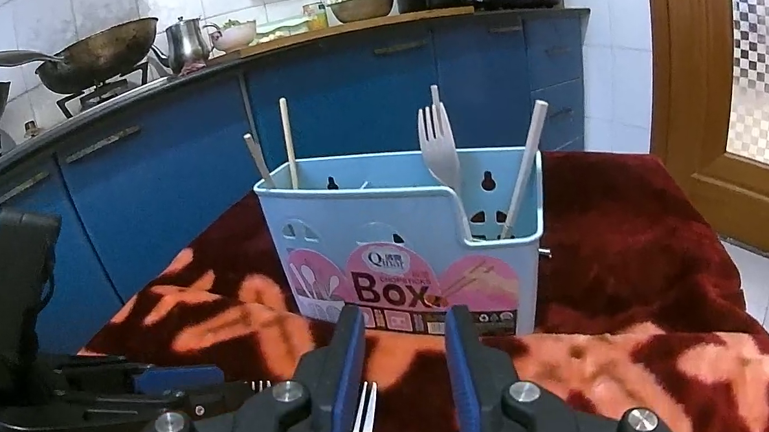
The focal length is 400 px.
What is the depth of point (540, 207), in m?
0.243
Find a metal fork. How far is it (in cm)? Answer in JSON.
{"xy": [369, 390], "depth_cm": 22.7}
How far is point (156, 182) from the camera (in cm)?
61.9
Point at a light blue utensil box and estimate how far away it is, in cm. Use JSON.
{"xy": [388, 248], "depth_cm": 24.3}
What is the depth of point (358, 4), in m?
0.963
